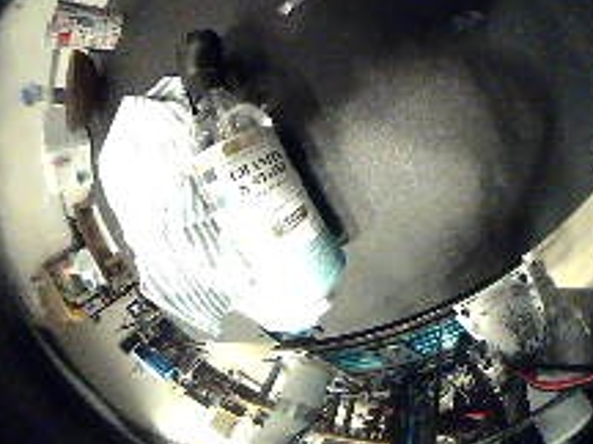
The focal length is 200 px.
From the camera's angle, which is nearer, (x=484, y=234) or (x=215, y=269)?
(x=484, y=234)

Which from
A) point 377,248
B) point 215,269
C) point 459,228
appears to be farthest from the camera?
point 215,269

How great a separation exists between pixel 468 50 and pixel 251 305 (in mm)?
333

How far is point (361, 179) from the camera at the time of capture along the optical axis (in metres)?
0.155

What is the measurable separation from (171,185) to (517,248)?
317 millimetres

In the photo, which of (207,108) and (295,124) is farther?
(295,124)

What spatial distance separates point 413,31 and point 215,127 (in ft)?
0.495

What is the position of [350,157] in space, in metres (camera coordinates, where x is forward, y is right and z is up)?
(0.151, 0.040, 0.048)

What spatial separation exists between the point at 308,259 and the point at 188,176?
13.2 centimetres

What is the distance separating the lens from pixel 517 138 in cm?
8.7

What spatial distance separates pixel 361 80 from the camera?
0.118 metres

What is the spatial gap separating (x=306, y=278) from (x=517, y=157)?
0.178 m

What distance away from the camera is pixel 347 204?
17.1cm

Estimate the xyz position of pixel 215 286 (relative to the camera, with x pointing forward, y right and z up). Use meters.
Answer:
(0.264, -0.099, -0.083)

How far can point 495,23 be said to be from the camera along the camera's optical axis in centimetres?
4.9

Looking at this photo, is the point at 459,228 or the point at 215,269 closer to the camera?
the point at 459,228

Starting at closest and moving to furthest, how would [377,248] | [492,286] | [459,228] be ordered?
[459,228], [377,248], [492,286]

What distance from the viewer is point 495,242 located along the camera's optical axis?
13.3 cm

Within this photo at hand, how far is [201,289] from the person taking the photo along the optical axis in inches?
10.74

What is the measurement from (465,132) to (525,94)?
61mm

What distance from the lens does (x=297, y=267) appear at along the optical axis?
0.137 meters

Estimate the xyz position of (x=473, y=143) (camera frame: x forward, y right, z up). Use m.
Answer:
(0.105, 0.125, 0.046)

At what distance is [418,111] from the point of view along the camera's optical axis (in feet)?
0.365
